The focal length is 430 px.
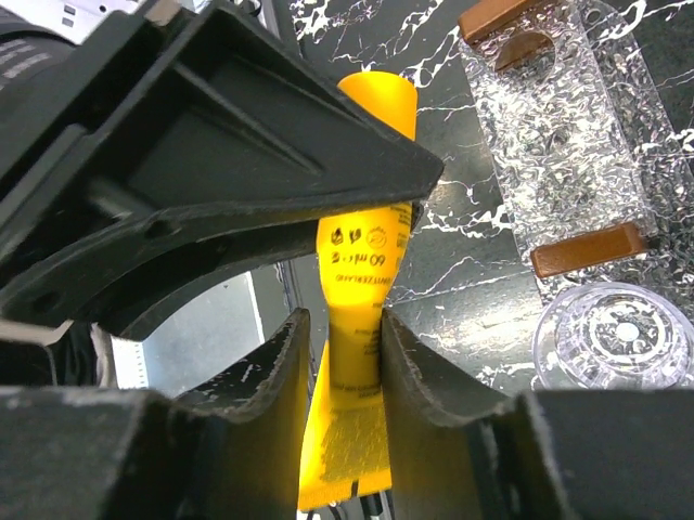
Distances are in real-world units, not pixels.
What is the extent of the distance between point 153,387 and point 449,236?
1.988 ft

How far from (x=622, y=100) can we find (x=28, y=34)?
346 millimetres

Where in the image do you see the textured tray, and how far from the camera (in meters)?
(564,142), 0.266 meters

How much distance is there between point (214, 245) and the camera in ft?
0.50

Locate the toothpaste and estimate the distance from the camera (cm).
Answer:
(362, 249), 13.3 cm

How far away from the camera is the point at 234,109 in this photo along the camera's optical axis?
117mm

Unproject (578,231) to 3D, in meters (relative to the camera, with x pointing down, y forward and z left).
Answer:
(-0.021, 0.262, -0.141)

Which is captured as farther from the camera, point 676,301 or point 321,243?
point 676,301

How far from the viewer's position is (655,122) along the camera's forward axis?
293mm

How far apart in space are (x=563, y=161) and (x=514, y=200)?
38 millimetres

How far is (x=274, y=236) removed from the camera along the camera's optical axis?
154mm

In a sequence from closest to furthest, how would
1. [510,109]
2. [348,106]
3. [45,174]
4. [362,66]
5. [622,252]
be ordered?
[45,174] < [348,106] < [622,252] < [510,109] < [362,66]

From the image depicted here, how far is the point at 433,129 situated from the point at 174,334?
0.53 metres

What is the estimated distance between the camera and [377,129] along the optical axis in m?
0.13

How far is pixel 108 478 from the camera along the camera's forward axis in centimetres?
3.0

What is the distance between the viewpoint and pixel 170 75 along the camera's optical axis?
4.35 inches

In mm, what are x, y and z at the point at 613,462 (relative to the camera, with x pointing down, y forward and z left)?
(15, 31, -19)

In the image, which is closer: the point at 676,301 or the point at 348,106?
the point at 348,106

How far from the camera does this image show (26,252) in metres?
0.10
